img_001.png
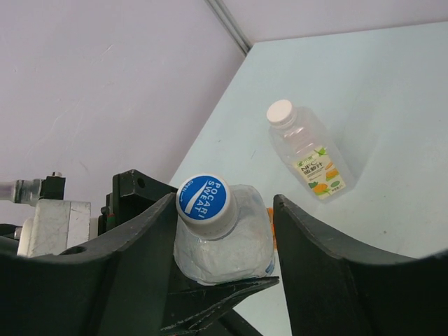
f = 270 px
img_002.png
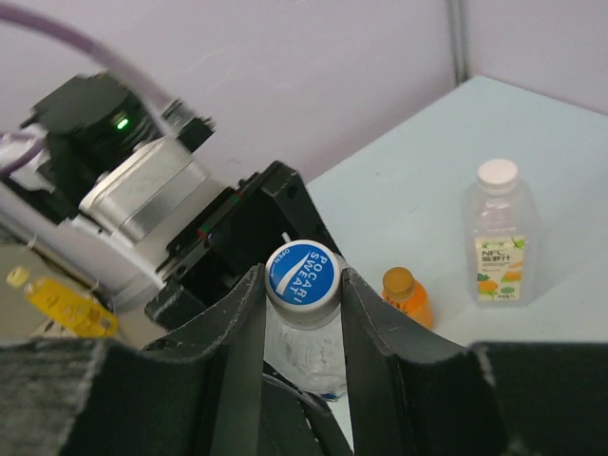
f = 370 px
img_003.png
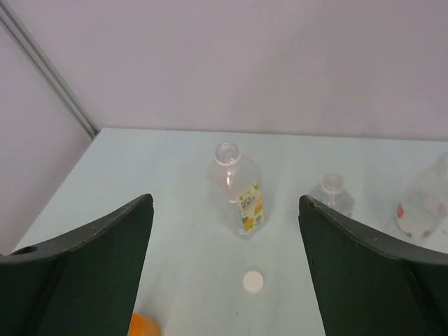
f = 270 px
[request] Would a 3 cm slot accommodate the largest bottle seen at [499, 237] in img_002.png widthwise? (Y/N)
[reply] N.
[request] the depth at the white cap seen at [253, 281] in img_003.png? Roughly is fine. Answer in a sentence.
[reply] The distance between the lens and the white cap seen at [253, 281] in img_003.png is 51 cm.
